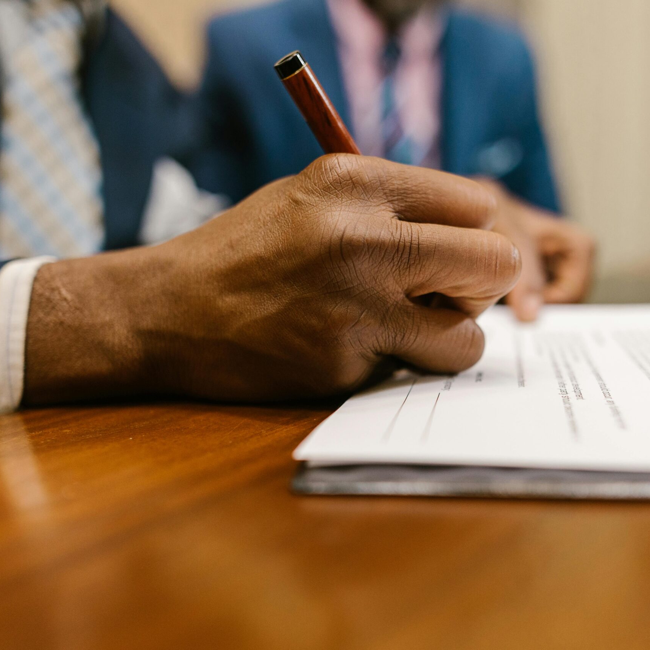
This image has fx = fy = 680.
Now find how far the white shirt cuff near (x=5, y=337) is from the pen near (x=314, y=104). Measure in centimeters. 12.5
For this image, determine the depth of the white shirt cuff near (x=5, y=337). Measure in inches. 8.7
